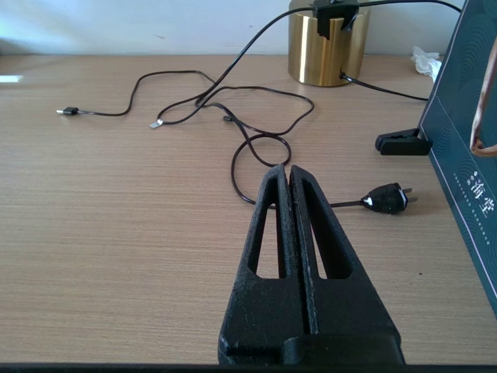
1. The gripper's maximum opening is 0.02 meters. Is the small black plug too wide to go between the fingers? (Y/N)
Y
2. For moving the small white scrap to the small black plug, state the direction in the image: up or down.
Down
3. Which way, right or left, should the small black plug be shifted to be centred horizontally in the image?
Left
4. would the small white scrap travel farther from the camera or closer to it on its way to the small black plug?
Closer
